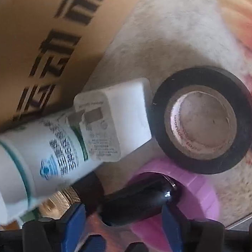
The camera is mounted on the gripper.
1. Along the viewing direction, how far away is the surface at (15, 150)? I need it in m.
Approx. 0.139 meters.
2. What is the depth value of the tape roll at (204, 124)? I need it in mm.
Approx. 163 millimeters.
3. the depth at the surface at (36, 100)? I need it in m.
Approx. 0.167 meters.
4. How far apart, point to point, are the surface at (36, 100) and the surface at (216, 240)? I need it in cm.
Approx. 13.6 centimeters.
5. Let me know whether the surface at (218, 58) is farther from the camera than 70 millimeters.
Yes.
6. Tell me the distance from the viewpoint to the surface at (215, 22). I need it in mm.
Approx. 140 millimeters.
